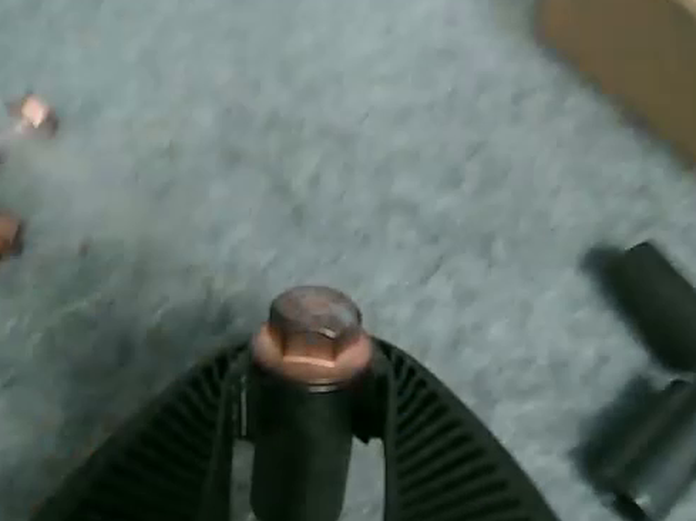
Prompt: At what distance from the camera does point (192, 476) appear?
Response: Roughly 0.089 metres from the viewpoint.

Prompt: what depth is the copper bolt at (312, 323) at
Response: About 0.110 metres from the camera.

Prompt: What distance separates point (93, 469) from the camera?
Response: Roughly 0.085 metres.

Prompt: The copper bolt at (312, 323) is how far from point (520, 59)?
Response: Straight line: 0.175 metres.

Prompt: what depth is the sleeve at (302, 451) at
Response: 0.114 metres or so.

Prompt: Compare the depth of point (520, 59) and point (180, 496). Which is farther?
Response: It's point (520, 59).

